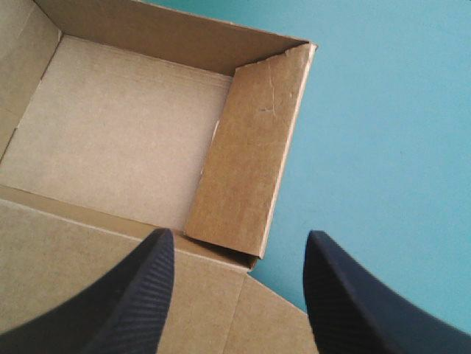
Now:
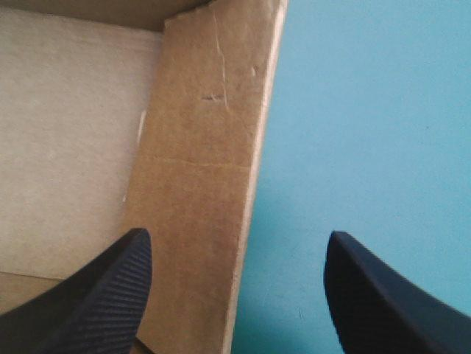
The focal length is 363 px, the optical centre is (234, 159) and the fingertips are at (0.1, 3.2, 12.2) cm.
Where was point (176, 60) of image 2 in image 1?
[242, 90]
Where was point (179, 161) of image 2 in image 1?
[242, 145]
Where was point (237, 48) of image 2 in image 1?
[282, 82]
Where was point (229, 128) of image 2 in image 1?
[274, 124]
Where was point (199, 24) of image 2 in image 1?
[258, 70]
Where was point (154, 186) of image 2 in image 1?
[224, 161]
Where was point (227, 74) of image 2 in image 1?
[275, 96]
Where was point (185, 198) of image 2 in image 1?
[246, 163]
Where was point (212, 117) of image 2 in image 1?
[264, 119]
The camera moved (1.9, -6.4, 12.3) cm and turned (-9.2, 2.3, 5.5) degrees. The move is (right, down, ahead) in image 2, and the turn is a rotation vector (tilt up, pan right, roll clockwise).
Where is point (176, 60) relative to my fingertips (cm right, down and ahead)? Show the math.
Match in image 1: (242, 90)
Lens distortion: small
Corrected for the turn = (242, 90) rotated by (9.2, -2.3, -5.5) degrees = (218, 27)
Parallax in x = 218 - 176 = 42 px
Pixels from centre = 218 - 234 = -16 px
Depth = (focal length * move right - pixels from centre * move ahead) / parallax = (363 * 1.9 - (-16) * 12.3) / 42 = (689.7 - (-196.8)) / 42 = 886.5 / 42 = 21.1 cm
Right of the camera = (x - centre x) * depth / focal length = (176 - 234) * 21.1 / 363 = -3.4 cm
Down from the camera = (y - centre y) * depth / focal length = (60 - 159) * 21.1 / 363 = -5.8 cm
Offset = (right, down, depth) - fingertips = (-3.4, -5.8, 21.1) - (0.1, 3.2, 12.2) = (-3.5, -9.0, 8.9) cm
Between the fingers? no
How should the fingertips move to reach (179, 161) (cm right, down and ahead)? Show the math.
Match in image 1: (242, 145)
Lens distortion: small
Corrected for the turn = (242, 145) rotated by (9.2, -2.3, -5.5) degrees = (223, 86)
Parallax in y = 86 - 161 = -75 px
Pixels from centre = 86 - 159 = -73 px
Depth = (focal length * move down - pixels from centre * move ahead) / parallax = (363 * (-6.4) - (-73) * 12.3) / (-75) = (-2323.2 - (-897.9)) / (-75) = -1425.3 / (-75) = 19.0 cm
Right of the camera = (x - centre x) * depth / focal length = (179 - 234) * 19.0 / 363 = -2.9 cm
Down from the camera = (y - centre y) * depth / focal length = (161 - 159) * 19.0 / 363 = 0.1 cm
Offset = (right, down, depth) - fingertips = (-2.9, 0.1, 19.0) - (0.1, 3.2, 12.2) = (-3.0, -3.1, 6.8) cm
Between the fingers? no
